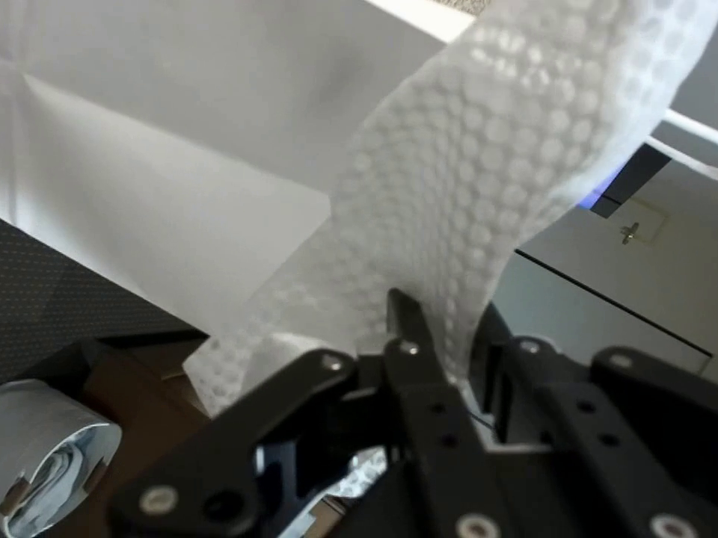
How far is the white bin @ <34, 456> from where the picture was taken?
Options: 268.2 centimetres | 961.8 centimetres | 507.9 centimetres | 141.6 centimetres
141.6 centimetres
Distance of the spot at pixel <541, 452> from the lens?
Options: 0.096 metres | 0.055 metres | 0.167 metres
0.096 metres
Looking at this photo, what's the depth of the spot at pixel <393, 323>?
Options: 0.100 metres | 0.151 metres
0.151 metres
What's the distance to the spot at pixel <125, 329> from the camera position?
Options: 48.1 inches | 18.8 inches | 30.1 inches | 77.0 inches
77.0 inches
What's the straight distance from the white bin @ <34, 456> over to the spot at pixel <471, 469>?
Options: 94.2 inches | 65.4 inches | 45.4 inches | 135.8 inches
65.4 inches
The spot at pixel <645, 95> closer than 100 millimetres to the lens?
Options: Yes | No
No
